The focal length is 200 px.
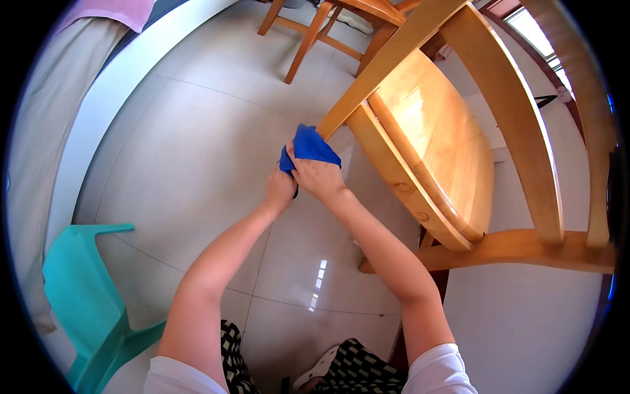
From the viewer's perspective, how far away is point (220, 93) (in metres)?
0.606

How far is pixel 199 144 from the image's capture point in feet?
1.796

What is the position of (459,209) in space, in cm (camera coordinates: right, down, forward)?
(24.5, 1.9, 28.1)

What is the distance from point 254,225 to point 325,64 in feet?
2.696

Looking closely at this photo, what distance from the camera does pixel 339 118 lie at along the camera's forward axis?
282mm

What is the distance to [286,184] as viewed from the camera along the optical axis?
0.425 meters

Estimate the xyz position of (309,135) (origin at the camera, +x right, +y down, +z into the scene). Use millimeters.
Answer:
(-10, -104, 329)

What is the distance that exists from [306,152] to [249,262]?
376 mm

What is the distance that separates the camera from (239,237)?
32.0cm

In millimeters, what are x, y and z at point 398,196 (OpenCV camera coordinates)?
(135, -3, 312)

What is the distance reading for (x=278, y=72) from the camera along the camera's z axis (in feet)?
2.389

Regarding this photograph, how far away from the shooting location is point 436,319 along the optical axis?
0.219 meters

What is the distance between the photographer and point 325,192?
1.171 ft

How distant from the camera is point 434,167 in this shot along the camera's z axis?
27.4 centimetres
